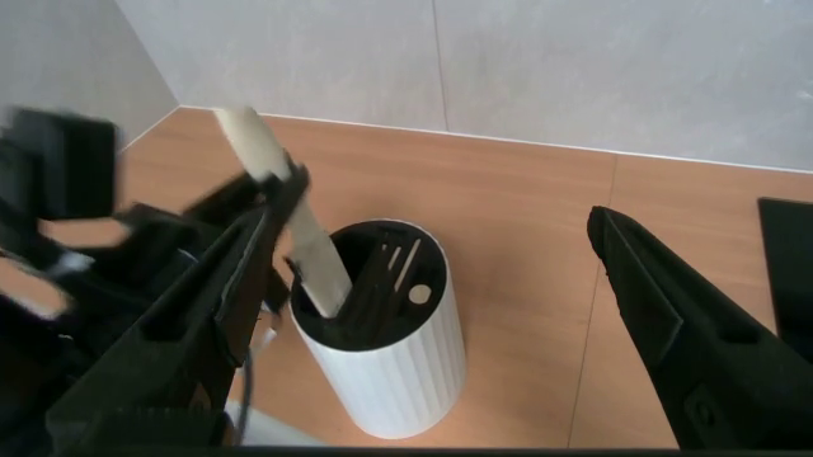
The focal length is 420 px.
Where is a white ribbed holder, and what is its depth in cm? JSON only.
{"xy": [396, 381], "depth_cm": 38.0}
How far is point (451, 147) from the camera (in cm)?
84.5
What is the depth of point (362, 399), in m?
0.41
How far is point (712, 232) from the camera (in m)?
0.59
